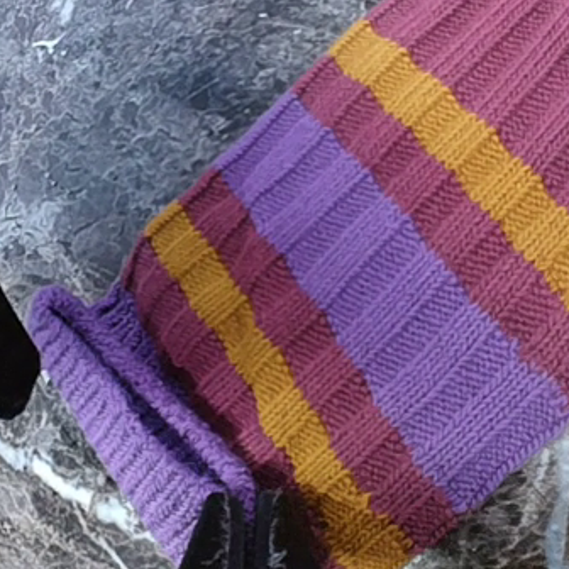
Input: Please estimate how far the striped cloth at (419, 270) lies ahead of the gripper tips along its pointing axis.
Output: 15 millimeters
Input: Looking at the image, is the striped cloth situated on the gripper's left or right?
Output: right
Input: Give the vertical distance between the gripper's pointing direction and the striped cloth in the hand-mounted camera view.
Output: up 42 millimeters
